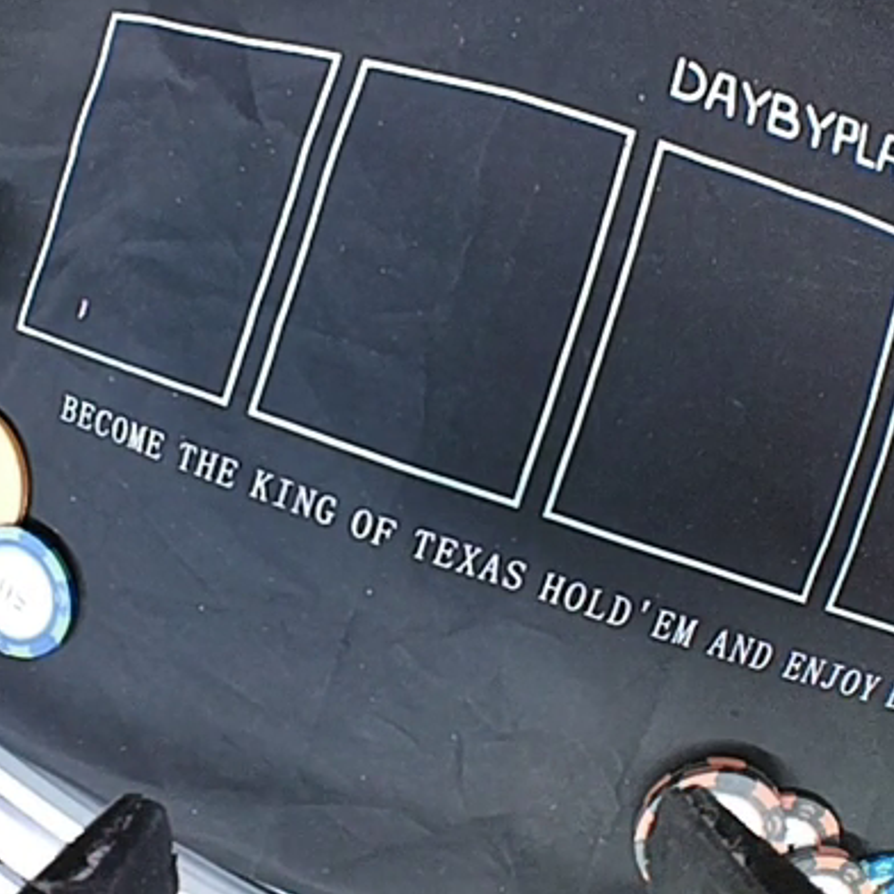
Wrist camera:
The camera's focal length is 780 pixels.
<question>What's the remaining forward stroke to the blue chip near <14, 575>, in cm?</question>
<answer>About 10.5 cm.</answer>
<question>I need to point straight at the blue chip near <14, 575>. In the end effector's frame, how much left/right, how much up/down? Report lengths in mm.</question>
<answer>Left 112 mm; down 34 mm.</answer>
